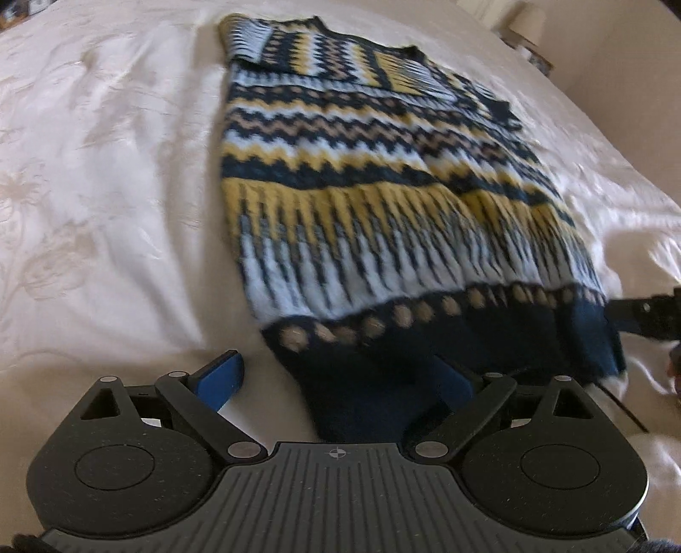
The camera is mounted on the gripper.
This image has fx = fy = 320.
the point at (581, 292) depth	0.21 meters
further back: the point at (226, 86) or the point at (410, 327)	the point at (226, 86)
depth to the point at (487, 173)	0.24 meters
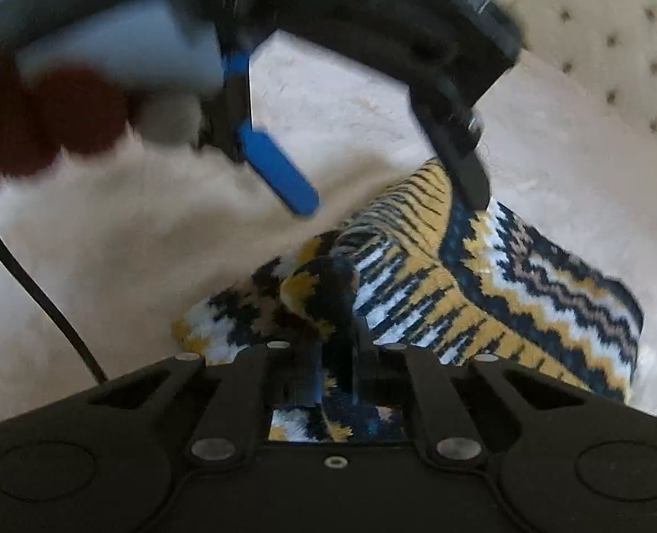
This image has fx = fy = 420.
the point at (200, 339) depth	0.18 meters
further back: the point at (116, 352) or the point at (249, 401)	the point at (116, 352)
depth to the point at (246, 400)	0.08 meters
